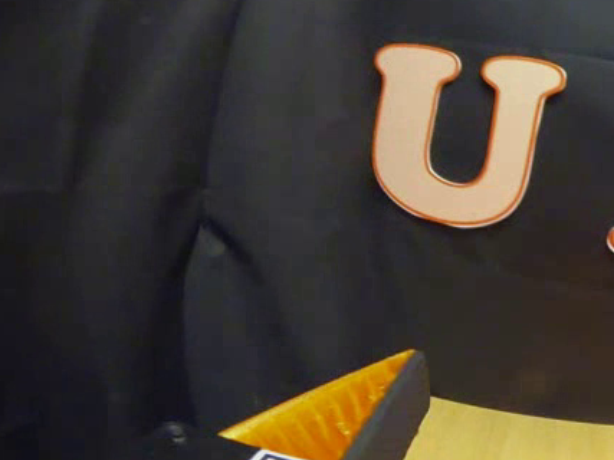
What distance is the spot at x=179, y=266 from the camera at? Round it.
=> 86 cm
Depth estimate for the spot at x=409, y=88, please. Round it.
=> 75 cm
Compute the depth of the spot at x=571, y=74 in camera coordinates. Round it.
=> 57 cm
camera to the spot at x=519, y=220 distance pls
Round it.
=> 67 cm
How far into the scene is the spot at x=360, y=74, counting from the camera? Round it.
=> 81 cm
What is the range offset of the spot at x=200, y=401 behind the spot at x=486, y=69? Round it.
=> 25 cm
